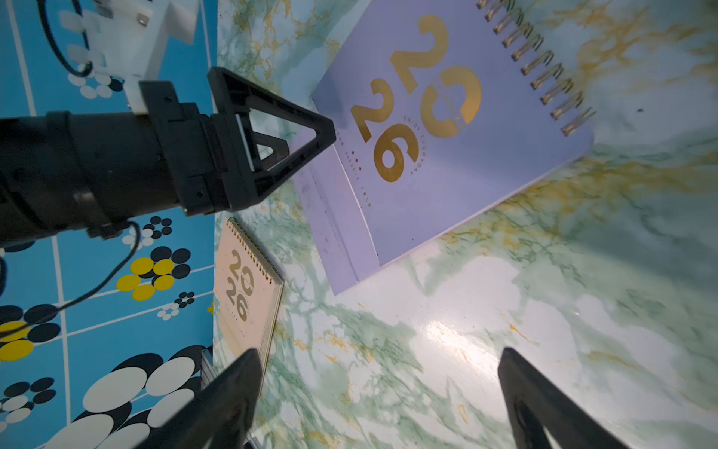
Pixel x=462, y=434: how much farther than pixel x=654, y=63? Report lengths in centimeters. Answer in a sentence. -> It's 7 centimetres deeper.
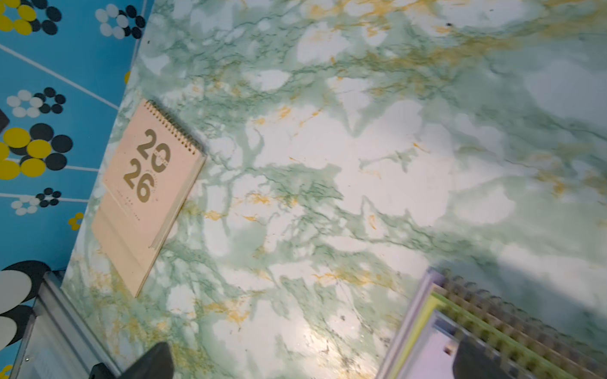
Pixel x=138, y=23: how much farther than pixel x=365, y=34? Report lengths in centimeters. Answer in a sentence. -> It's 20 centimetres deeper.
